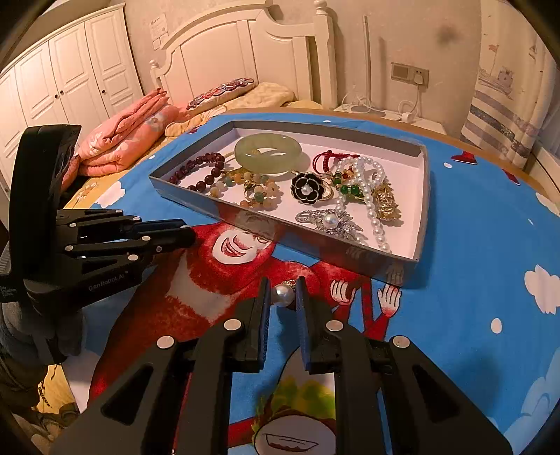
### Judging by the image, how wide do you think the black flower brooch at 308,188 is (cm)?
I'd estimate 3.0 centimetres.

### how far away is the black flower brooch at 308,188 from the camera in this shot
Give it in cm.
It's roughly 17.8 centimetres from the lens.

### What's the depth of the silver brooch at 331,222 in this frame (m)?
The silver brooch at 331,222 sits about 0.152 metres away.

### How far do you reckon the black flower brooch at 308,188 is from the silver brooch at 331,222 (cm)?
Just about 4.1 centimetres.

